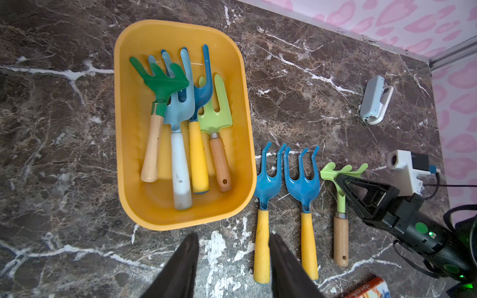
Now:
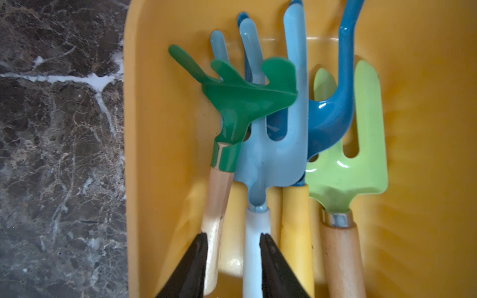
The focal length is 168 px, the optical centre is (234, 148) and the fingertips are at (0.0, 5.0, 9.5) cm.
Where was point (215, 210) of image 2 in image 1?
[154, 134]
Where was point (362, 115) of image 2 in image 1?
[219, 94]
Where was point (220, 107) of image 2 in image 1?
[154, 89]
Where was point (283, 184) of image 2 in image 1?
[186, 119]
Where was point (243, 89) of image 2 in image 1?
[165, 81]
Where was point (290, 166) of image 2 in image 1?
[188, 111]
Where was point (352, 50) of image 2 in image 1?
[210, 68]
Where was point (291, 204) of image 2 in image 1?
[192, 129]
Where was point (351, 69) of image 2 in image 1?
[210, 74]
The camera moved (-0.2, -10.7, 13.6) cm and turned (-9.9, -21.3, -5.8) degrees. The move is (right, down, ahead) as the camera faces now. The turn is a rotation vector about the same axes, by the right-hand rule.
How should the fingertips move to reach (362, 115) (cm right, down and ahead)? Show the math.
Same point in image 1: (219, 94)
Lens distortion: small
With the camera's turn undone = (219, 94) rotated by (9.9, 21.3, 5.8) degrees = (292, 58)
Shift in x = 292 - 362 = -70 px
Pixels from centre = 292 - 234 = 58 px
Depth = (focal length × move right - pixels from centre × move ahead) / shift = (168 × (-0.2) - 58 × 13.6) / (-70) = (-33.6 - 788.8) / (-70) = -822.4 / (-70) = 11.7 cm
Right of the camera ≈ 9.0 cm
Down from the camera ≈ -2.2 cm
Offset = (right, down, depth) - fingertips = (9.0, -2.2, 11.7) - (0.0, 5.0, 9.5) = (9.0, -7.2, 2.2) cm
Between the fingers? no
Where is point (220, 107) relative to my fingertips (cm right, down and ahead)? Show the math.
Same point in image 1: (154, 89)
Lens distortion: small, but non-square pixels can throw off triangulation
Depth by eye ≈ 11.3 cm
Right of the camera ≈ -0.9 cm
Down from the camera ≈ -2.6 cm
Offset = (right, down, depth) - fingertips = (-0.9, -2.6, 11.3) - (0.0, 5.0, 9.5) = (-0.9, -7.6, 1.8) cm
Between the fingers? no
